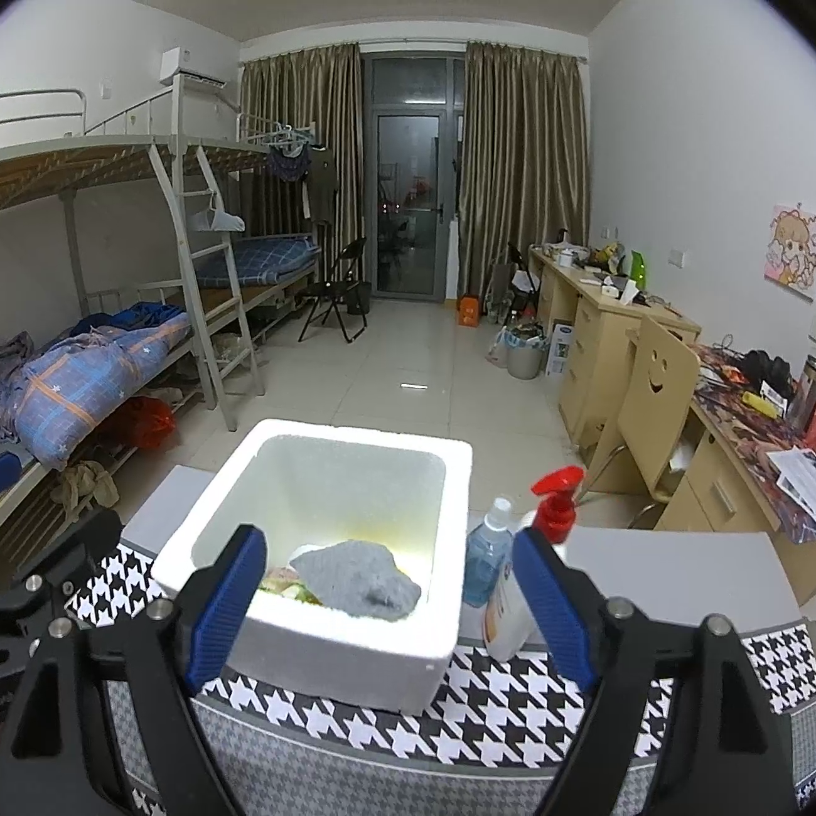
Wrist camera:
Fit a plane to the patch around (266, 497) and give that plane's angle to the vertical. Roughly 4°
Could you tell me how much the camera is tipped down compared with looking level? Roughly 33°
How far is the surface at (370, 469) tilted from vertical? Roughly 6°
